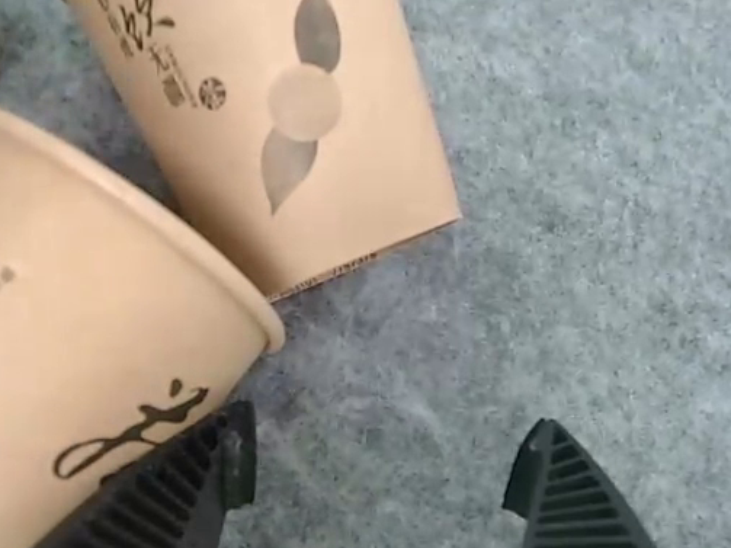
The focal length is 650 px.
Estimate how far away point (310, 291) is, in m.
0.168
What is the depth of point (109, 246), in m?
0.093
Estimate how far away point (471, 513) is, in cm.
16.6
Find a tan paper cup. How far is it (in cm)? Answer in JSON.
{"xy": [271, 87], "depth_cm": 11.6}
